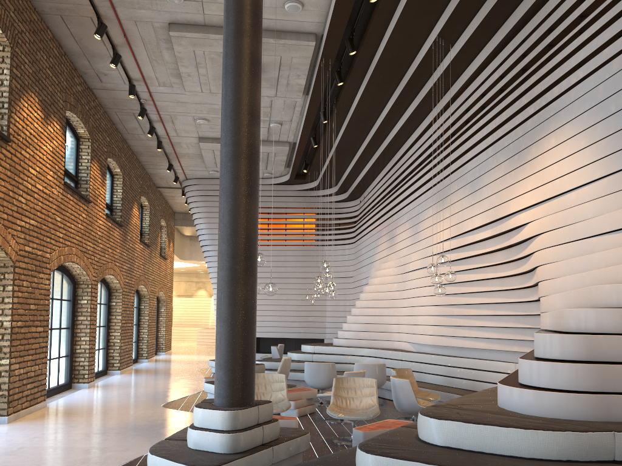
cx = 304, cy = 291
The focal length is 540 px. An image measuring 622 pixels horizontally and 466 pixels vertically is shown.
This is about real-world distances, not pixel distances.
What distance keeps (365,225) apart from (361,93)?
5488 mm

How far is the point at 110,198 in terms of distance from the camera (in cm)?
1374

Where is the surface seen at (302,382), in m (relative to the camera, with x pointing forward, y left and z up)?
(11.59, 0.04, -1.99)

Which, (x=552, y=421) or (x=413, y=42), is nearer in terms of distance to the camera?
(x=552, y=421)

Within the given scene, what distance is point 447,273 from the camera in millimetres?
7634

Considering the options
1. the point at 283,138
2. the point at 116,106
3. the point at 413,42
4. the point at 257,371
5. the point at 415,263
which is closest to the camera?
the point at 413,42

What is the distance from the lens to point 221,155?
5.01 m

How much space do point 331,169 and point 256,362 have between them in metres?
6.15

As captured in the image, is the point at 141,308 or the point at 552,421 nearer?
the point at 552,421

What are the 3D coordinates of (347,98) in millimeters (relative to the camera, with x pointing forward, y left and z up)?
(10726, -861, 3855)

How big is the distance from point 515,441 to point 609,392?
85cm

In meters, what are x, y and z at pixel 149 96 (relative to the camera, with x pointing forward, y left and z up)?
(11.26, 3.26, 4.09)

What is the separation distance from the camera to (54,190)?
9.03 m

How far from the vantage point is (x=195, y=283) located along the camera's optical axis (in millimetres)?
38145

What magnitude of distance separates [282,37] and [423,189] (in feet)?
12.2

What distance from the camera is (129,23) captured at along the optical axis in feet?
27.8

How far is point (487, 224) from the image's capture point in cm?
758

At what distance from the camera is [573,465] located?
292cm

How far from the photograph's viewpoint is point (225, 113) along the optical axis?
4993 millimetres

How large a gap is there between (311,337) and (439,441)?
14159mm

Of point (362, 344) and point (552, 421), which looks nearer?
point (552, 421)

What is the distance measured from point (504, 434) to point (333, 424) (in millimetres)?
4869

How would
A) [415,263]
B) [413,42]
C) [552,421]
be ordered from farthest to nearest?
1. [415,263]
2. [413,42]
3. [552,421]
